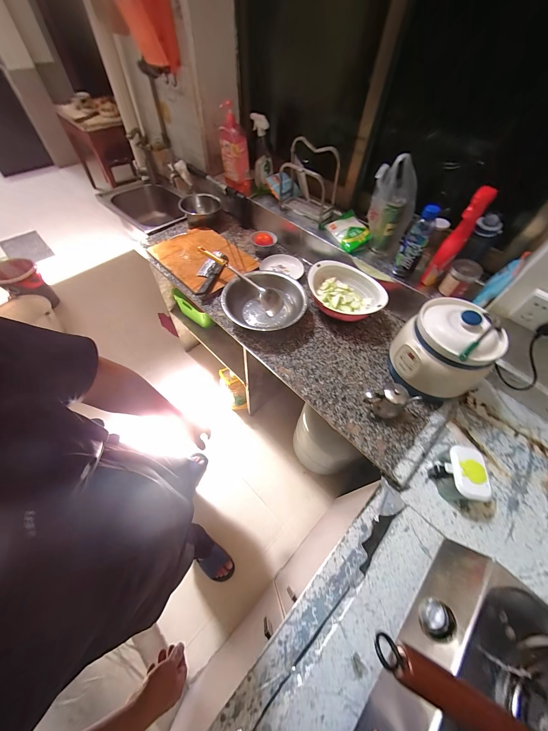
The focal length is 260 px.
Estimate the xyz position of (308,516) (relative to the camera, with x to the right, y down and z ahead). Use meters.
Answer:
(0.164, 0.714, 1.207)

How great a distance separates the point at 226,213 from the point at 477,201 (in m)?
0.969

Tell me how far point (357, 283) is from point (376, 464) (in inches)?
24.09

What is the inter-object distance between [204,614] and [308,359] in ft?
3.581

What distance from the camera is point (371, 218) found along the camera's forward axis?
84.5 cm

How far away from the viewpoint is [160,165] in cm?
127.1

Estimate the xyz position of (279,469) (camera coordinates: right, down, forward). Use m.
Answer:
(0.029, 0.560, 1.374)

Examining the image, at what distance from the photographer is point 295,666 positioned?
18.07 inches

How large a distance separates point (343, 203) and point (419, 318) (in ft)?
2.121

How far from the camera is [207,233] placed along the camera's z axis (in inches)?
44.06

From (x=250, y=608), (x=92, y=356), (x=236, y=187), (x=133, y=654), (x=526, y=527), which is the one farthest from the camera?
(x=236, y=187)

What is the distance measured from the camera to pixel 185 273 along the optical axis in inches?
39.72

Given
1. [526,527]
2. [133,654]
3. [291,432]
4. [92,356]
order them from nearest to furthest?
[92,356], [526,527], [133,654], [291,432]

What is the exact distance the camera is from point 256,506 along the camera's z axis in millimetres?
1283

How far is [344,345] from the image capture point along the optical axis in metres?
0.848

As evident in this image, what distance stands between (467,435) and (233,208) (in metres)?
1.249

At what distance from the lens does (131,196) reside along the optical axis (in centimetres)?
139.2

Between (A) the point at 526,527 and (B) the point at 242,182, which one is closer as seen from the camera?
(A) the point at 526,527

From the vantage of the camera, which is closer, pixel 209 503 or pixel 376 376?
pixel 376 376

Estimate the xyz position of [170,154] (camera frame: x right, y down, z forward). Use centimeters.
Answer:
(-49.5, -100.7, 121.9)

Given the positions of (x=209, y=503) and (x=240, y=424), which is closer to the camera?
(x=209, y=503)

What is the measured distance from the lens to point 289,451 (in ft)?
4.608

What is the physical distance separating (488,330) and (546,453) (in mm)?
400
